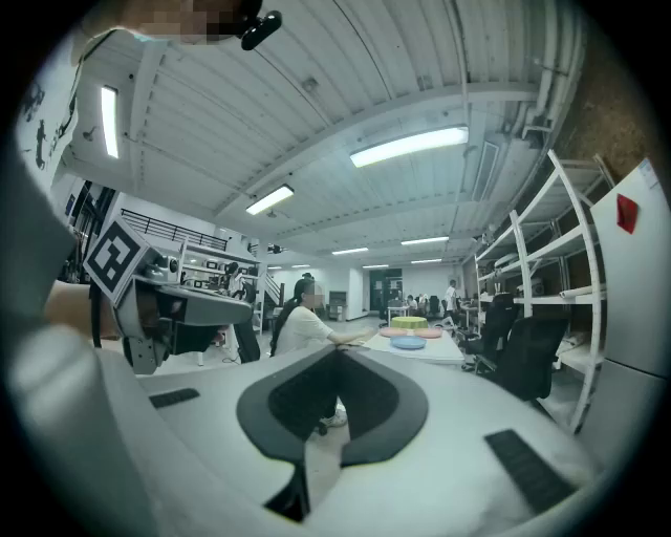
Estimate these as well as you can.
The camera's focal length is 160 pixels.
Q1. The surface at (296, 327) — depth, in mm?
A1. Roughly 1029 mm from the viewpoint.

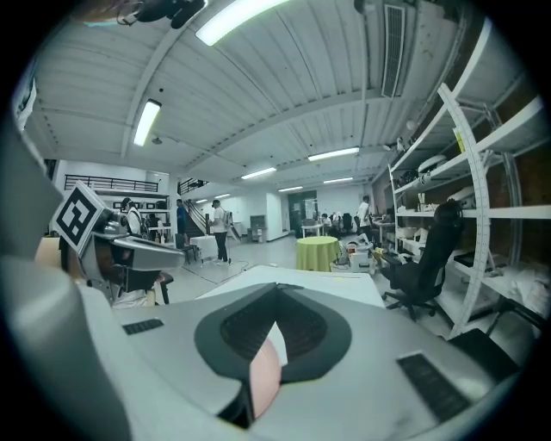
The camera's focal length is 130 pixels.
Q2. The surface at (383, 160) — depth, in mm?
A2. Roughly 3570 mm from the viewpoint.

